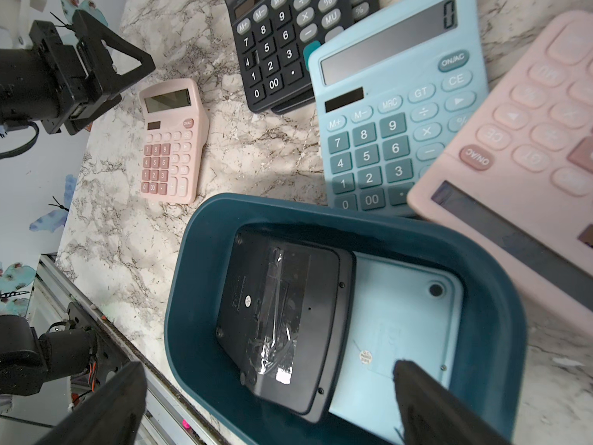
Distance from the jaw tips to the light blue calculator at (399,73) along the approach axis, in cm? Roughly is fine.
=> The light blue calculator at (399,73): 17 cm.
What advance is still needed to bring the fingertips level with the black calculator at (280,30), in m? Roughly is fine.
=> Estimated 0.25 m.
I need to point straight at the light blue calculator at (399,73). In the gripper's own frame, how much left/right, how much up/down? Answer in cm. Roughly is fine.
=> Shift 10 cm to the right and 10 cm up.
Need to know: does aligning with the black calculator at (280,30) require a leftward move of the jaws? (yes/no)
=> no
